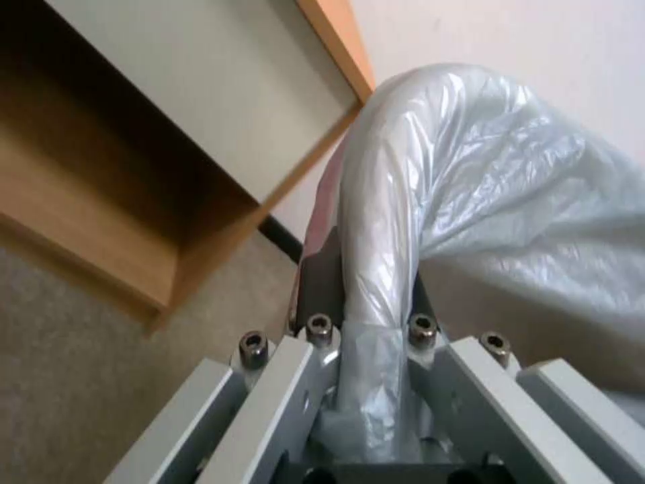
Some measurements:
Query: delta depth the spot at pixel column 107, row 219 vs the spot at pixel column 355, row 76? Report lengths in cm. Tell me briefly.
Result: 17.6 cm, approximately.
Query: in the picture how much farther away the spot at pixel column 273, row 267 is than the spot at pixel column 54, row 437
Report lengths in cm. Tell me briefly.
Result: About 46.5 cm.
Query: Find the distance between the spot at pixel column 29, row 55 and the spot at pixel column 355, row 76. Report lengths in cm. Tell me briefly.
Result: Roughly 47.4 cm in a straight line.
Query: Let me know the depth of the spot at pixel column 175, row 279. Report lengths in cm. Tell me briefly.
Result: 48.9 cm or so.
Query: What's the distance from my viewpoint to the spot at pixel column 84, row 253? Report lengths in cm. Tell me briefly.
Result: Somewhere near 40.9 cm.
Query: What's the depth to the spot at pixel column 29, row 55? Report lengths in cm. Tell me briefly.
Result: 44.8 cm.
